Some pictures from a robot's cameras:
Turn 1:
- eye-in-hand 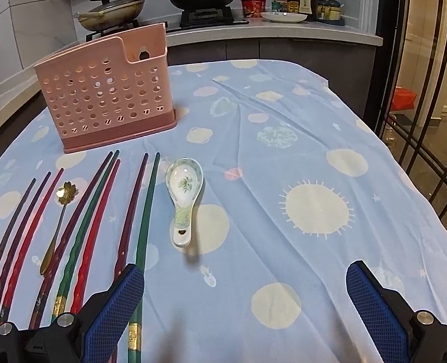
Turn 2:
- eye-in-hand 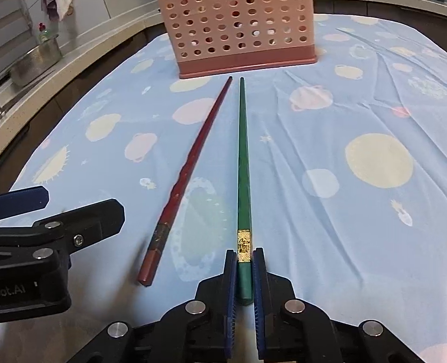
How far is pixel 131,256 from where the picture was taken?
14.5 cm

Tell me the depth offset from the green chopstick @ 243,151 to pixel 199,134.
3.0 cm

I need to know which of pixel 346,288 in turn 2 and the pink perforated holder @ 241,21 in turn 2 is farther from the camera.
the pink perforated holder @ 241,21 in turn 2

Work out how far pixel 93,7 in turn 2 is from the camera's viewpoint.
73.9 cm

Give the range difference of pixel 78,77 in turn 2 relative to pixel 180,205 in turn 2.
38.2 cm

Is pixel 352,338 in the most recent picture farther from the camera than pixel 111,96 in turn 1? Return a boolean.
false

